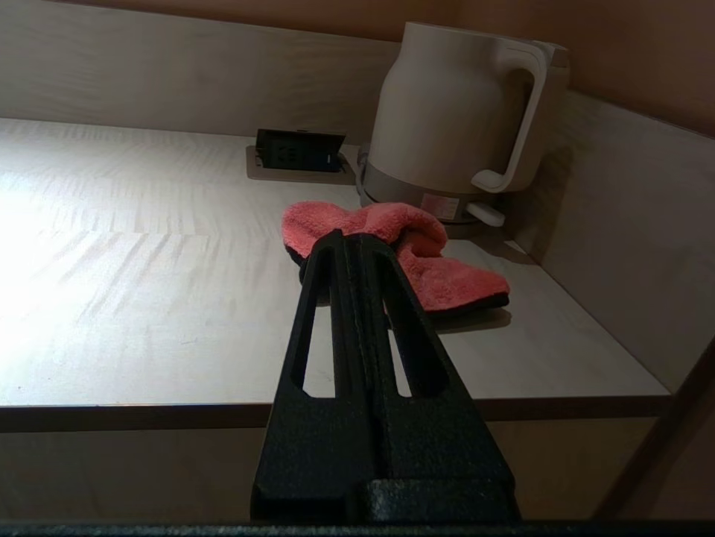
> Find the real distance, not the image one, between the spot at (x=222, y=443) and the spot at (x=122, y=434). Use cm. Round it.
5 cm
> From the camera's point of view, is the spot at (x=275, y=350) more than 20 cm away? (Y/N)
Y
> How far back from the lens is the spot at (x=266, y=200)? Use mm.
502 mm
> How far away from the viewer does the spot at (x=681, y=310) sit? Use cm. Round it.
32 cm
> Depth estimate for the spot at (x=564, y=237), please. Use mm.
435 mm
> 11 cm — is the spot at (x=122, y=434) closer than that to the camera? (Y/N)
N
